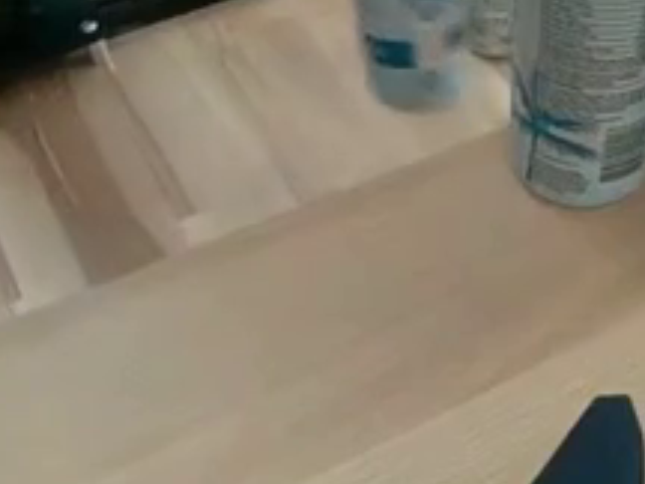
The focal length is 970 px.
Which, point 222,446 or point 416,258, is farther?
point 416,258

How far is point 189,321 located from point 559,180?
143 mm

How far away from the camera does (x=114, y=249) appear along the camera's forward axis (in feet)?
1.913

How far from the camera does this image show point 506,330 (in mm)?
342

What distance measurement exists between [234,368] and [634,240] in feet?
0.505

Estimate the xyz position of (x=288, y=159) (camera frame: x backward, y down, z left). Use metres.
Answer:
(-0.610, -0.049, 0.017)

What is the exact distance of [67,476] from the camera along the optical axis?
13.13 inches

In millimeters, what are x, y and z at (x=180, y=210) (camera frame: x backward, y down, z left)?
(-595, -18, 76)

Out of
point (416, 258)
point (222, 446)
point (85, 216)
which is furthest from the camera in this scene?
point (85, 216)

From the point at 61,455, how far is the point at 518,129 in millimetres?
191

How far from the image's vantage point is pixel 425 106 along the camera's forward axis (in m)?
0.540

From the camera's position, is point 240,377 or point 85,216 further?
point 85,216

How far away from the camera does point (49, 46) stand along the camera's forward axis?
0.674m

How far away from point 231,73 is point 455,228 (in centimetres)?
32.5

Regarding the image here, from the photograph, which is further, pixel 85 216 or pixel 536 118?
pixel 85 216

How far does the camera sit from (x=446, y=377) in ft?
1.098

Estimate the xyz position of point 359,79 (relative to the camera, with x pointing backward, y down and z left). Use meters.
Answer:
(-0.648, -0.106, -0.027)

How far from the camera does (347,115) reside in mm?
629

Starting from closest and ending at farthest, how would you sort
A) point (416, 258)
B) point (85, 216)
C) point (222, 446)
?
point (222, 446), point (416, 258), point (85, 216)

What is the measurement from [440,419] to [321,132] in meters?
0.326

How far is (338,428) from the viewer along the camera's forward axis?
1.079 feet

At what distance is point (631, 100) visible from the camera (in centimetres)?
32.2

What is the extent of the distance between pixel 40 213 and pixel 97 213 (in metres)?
0.031
